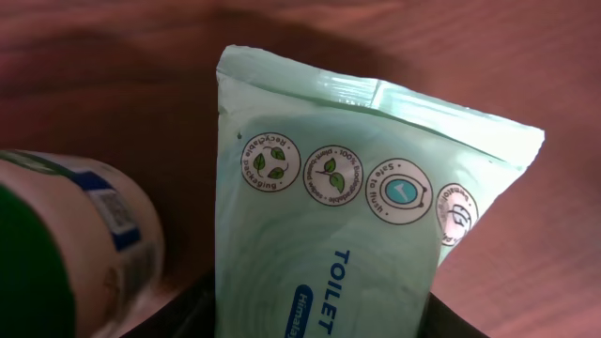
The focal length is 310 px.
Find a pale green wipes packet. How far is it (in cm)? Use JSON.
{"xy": [366, 168], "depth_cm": 6.8}
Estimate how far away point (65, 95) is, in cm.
11.0
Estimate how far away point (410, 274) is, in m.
0.06
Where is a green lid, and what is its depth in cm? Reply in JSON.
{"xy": [36, 296], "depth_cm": 5.5}
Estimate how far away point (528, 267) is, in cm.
13.8
